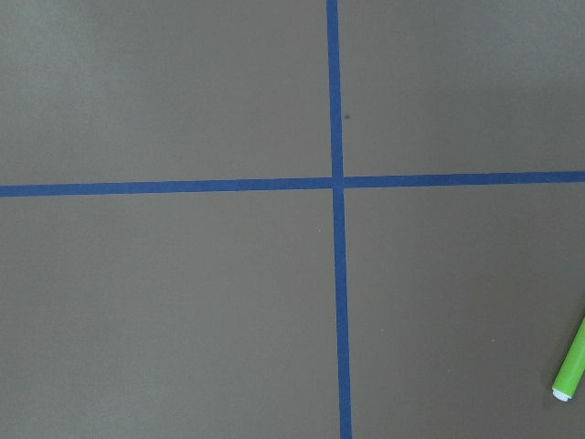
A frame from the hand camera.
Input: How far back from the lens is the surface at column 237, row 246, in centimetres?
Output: Around 37.7 centimetres.
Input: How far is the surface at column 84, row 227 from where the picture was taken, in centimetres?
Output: Roughly 38.0 centimetres.
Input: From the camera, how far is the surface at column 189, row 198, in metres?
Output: It's roughly 0.380 metres from the lens.
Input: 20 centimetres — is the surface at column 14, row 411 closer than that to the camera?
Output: no
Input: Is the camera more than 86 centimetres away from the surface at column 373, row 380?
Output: no
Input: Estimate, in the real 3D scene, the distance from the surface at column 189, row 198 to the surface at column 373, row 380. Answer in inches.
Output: Roughly 9.0 inches.
